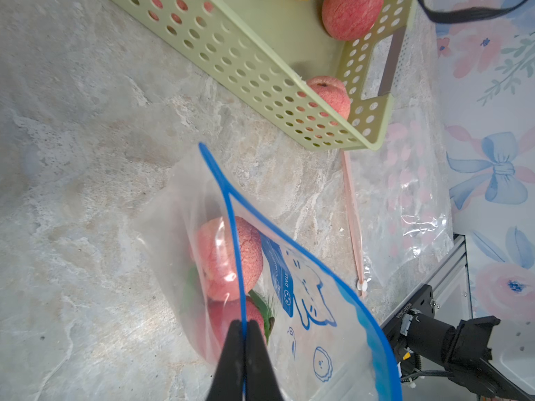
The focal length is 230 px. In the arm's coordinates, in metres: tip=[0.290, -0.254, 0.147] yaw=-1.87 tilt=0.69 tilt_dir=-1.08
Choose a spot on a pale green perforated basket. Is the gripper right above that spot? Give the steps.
Pale green perforated basket: at (253, 59)
Spot straight below the gripper: (171, 257)
Error right in the image ~ 0.045 m
Error up in the image ~ 0.148 m
Image right, in the arm's axes = (cos(yaw), sin(yaw)) = (cos(-1.87), sin(-1.87)) = (-0.295, -0.956)
Image up, in the arm's axes = (-sin(yaw), cos(yaw)) = (0.956, -0.295)
Move = error right * image right + error up * image up = 0.045 * (-0.295, -0.956) + 0.148 * (0.956, -0.295) = (0.128, -0.087) m
Goal = tip + move = (0.290, -0.254) + (0.128, -0.087) = (0.418, -0.341) m
Distance to move = sqrt(0.128**2 + (-0.087)**2) = 0.155 m
Lined up (within 0.02 m)? 0.155 >= 0.02, so no
